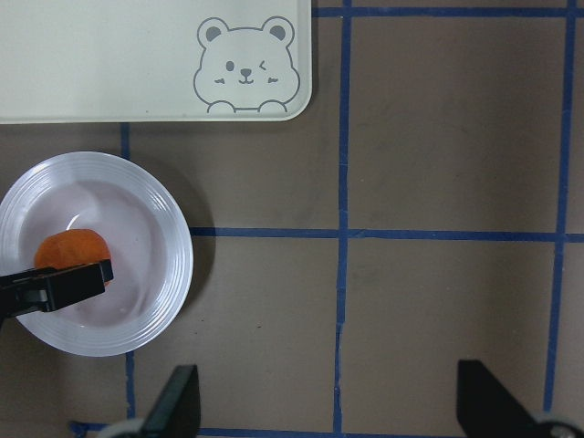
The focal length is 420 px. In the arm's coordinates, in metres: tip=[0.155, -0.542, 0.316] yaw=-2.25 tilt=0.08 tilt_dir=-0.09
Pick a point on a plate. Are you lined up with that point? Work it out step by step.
Plate: at (98, 192)
Spot straight below the gripper: (318, 263)
Gap right in the image: about -0.240 m
Gap up in the image: about 0.084 m
Image right, in the arm's axes = (cos(yaw), sin(yaw)) = (cos(-2.25), sin(-2.25)) = (-0.628, -0.778)
Image up, in the arm's axes = (-sin(yaw), cos(yaw)) = (0.778, -0.628)
Move = gap right * image right + gap up * image up = -0.240 * (-0.628, -0.778) + 0.084 * (0.778, -0.628) = (0.216, 0.134) m
Target = tip + move = (0.155, -0.542) + (0.216, 0.134) = (0.371, -0.408) m
Distance to move = sqrt(0.216^2 + 0.134^2) = 0.254 m
Lined up (within 0.02 m)? 0.254 >= 0.02, so no
